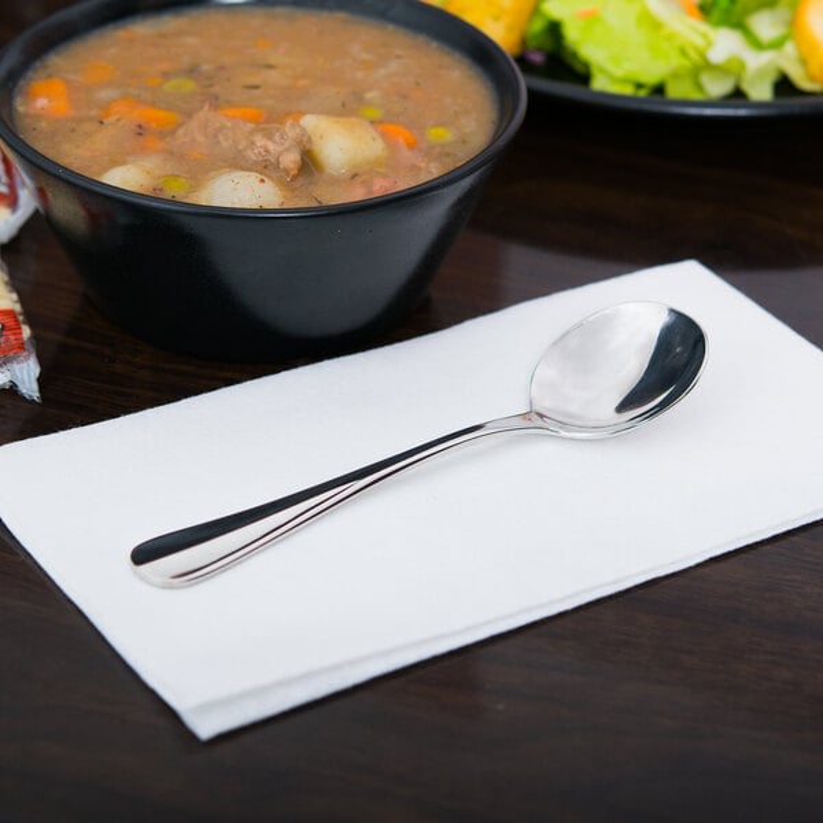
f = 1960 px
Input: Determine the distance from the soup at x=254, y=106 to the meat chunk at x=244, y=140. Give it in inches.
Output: 1.3 inches
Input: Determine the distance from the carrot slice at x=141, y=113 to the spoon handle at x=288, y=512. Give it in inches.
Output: 5.4 inches
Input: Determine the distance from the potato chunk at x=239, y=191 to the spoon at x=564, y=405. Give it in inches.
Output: 3.8 inches
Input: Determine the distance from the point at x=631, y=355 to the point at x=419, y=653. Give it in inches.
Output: 4.4 inches
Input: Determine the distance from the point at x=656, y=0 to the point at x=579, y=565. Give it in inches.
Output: 10.5 inches
